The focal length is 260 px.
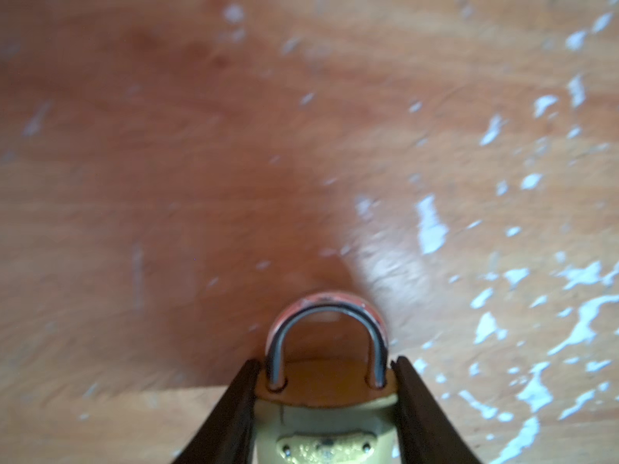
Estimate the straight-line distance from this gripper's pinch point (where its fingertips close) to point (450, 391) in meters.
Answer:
0.07

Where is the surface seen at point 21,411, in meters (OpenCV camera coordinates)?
(-0.095, 0.055, 0.094)

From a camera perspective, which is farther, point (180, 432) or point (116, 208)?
point (180, 432)

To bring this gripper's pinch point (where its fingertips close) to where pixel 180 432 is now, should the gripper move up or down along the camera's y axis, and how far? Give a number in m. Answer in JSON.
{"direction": "down", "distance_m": 0.024}

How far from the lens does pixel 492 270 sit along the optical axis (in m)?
0.10

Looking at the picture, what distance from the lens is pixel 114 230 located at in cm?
7.6

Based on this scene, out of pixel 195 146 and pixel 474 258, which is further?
pixel 474 258

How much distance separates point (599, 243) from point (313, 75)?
0.412 feet

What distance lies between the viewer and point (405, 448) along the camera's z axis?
61 mm

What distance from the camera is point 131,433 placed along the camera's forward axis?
10.3cm

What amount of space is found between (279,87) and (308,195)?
0.092 feet

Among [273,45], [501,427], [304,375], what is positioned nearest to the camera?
[273,45]

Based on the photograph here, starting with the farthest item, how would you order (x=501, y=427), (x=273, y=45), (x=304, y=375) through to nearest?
(x=501, y=427) > (x=304, y=375) > (x=273, y=45)

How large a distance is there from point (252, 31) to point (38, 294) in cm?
9.1

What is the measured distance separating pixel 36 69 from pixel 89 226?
3.6cm

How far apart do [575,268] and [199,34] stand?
151 mm

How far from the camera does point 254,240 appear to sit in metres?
0.08

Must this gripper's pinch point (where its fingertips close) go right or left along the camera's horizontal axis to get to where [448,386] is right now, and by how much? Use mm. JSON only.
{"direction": "right", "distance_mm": 58}

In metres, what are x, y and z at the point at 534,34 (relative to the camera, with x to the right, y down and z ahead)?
(0.064, -0.052, 0.068)

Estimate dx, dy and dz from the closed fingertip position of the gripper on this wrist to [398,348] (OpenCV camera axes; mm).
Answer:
(31, -4, 8)

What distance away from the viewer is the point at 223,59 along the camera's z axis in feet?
0.21

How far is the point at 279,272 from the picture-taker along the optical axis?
8.6cm

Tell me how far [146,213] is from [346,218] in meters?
0.06

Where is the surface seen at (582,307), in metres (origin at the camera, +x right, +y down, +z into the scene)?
(0.120, 0.031, 0.108)

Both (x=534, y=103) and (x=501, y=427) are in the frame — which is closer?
(x=534, y=103)

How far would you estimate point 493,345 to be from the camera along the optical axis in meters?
0.11

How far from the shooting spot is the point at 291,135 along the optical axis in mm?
71
